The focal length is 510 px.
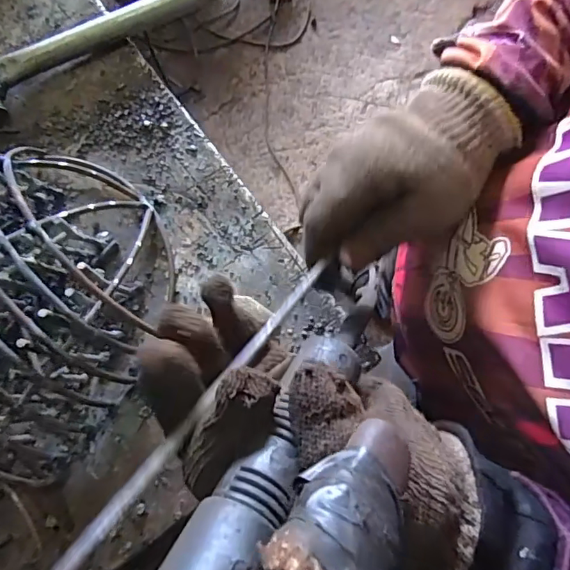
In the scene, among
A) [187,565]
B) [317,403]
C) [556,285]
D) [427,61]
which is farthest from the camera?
[427,61]

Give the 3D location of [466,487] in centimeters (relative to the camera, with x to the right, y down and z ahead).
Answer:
(8.2, 9.2, 25.2)

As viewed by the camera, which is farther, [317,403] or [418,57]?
[418,57]

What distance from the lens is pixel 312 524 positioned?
0.492ft

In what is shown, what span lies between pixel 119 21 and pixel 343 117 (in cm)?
104.1

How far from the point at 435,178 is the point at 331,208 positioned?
0.059 m

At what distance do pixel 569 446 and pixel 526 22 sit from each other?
0.751 feet

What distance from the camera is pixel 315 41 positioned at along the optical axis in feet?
4.585

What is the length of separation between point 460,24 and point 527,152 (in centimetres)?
136.2

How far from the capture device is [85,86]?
0.418m

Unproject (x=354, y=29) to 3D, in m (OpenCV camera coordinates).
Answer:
(0.198, -0.741, 1.409)

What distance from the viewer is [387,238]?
0.297 meters

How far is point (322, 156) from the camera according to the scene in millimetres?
1353

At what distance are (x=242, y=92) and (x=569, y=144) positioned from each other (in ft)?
4.075

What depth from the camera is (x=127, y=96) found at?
0.414m

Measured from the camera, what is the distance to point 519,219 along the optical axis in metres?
0.277

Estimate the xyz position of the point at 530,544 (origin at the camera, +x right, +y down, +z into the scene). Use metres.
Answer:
(0.108, 0.114, 0.250)

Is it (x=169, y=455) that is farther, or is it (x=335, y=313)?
(x=335, y=313)

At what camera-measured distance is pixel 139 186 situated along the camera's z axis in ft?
1.325

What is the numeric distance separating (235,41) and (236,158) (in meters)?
0.356

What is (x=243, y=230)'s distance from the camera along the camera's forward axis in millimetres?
397

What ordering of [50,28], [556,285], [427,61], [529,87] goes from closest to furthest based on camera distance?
[556,285]
[529,87]
[50,28]
[427,61]

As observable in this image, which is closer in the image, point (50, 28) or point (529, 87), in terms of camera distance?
point (529, 87)
